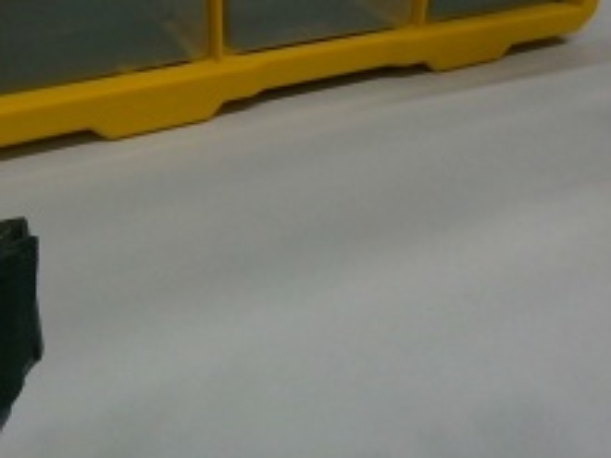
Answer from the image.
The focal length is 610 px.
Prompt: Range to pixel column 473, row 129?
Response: Around 30.2 cm.

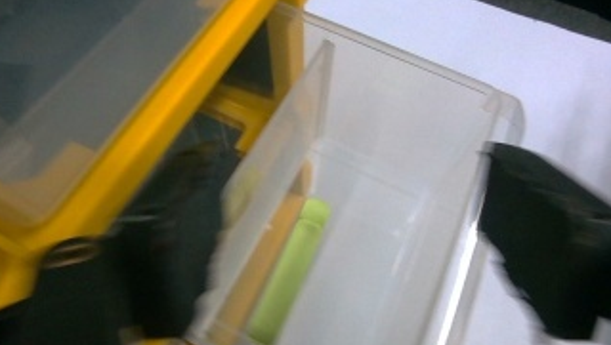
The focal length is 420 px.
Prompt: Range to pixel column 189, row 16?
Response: Around 12.4 cm.

